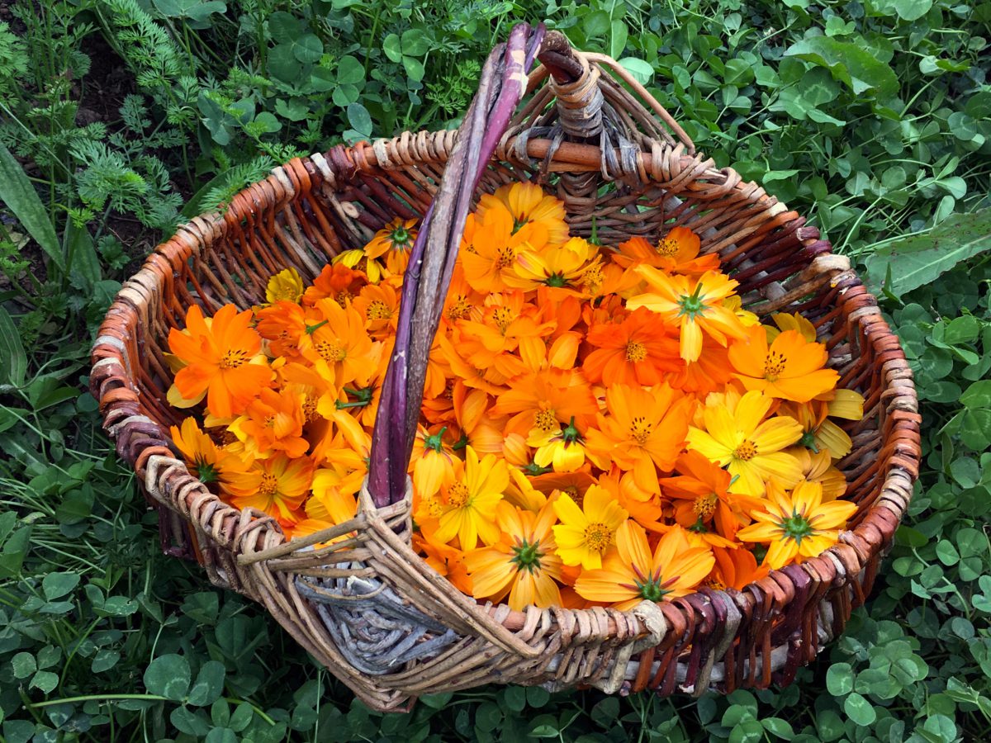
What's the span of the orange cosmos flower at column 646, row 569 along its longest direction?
0.060 meters
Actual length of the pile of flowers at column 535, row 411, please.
0.316 meters
